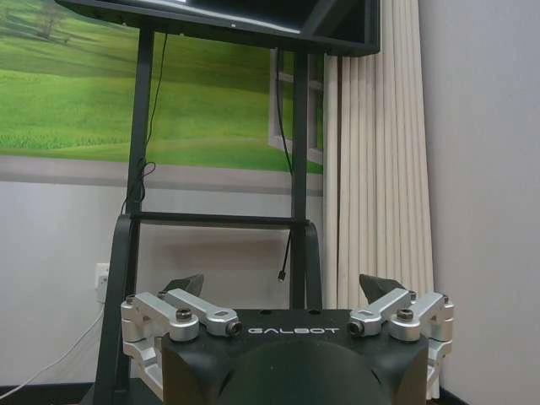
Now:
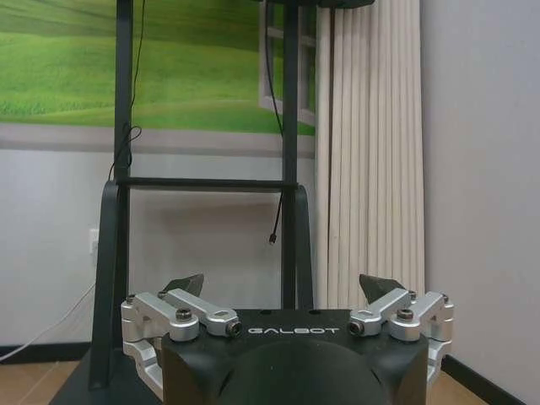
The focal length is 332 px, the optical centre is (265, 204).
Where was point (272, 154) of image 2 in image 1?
[281, 192]
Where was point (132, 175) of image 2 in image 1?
[143, 209]
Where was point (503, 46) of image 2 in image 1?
[503, 95]
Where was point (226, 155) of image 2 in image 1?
[236, 192]
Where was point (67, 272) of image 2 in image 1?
[72, 307]
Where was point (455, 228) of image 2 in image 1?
[464, 267]
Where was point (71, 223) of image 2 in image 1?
[79, 256]
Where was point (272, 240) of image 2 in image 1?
[281, 278]
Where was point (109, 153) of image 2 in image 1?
[122, 188]
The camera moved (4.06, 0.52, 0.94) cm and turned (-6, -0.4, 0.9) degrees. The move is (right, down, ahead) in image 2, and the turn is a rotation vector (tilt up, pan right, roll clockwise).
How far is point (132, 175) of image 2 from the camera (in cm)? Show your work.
Match in image 1: (143, 209)
Lens distortion: small
Without the rotation = (143, 209) rotated by (6, 0.4, -0.9) degrees = (145, 176)
Parallax in x = 145 - 132 = 13 px
Pixels from centre = 145 - 265 = -120 px
Depth = (focal length * move right - pixels from centre * move ahead) / parallax = (332 * 4.06 - (-120) * 0.94) / 13 = (1347.92 - (-112.8)) / 13 = 1460.72 / 13 = 112.4 cm
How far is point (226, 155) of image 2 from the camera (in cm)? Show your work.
Match in image 1: (236, 192)
Lens distortion: small
Without the rotation = (236, 192) rotated by (6, 0.4, -0.9) degrees = (238, 157)
Parallax in x = 238 - 226 = 12 px
Pixels from centre = 238 - 265 = -27 px
Depth = (focal length * move right - pixels from centre * move ahead) / parallax = (332 * 4.06 - (-27) * 0.94) / 12 = (1347.92 - (-25.38)) / 12 = 1373.3 / 12 = 114.4 cm
